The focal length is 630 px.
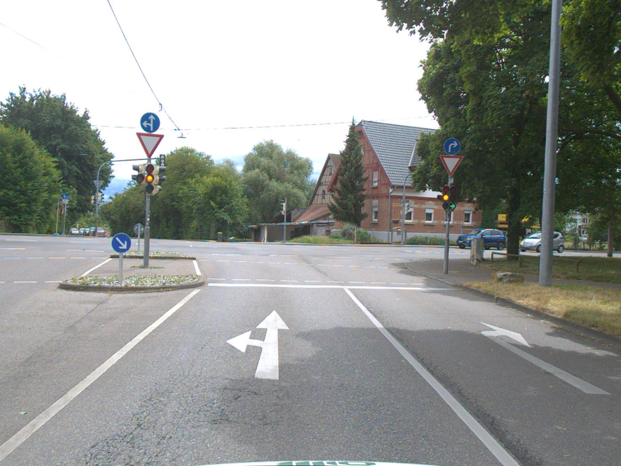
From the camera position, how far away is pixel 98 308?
1048 cm

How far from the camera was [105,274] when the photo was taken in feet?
54.5

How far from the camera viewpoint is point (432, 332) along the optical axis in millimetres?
9557

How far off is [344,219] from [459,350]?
153 ft

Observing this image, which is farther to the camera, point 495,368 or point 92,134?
point 92,134

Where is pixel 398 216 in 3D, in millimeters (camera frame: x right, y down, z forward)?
(7436, -1352, 53603)

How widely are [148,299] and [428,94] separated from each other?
19266mm

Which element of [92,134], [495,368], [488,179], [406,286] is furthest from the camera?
[92,134]

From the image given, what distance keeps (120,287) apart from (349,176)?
137ft

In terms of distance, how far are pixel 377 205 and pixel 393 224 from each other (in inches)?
117

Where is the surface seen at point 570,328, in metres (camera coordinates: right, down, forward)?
(4.40, 1.54, 10.74)

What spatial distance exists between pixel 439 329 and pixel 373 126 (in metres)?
49.1

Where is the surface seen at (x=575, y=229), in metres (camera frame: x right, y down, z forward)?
(28.52, -0.35, 68.18)

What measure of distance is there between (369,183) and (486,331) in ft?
155

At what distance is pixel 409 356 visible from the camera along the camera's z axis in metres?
7.56

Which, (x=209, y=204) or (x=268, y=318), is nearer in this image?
(x=268, y=318)

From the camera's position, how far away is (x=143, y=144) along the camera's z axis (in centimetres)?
1867

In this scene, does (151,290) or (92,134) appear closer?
(151,290)

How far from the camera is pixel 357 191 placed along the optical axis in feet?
178

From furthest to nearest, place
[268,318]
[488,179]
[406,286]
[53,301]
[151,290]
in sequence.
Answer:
[488,179], [406,286], [151,290], [53,301], [268,318]

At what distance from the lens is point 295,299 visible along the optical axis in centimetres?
1294

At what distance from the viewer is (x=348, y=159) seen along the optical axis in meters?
54.0

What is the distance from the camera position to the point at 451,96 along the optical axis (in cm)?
2547
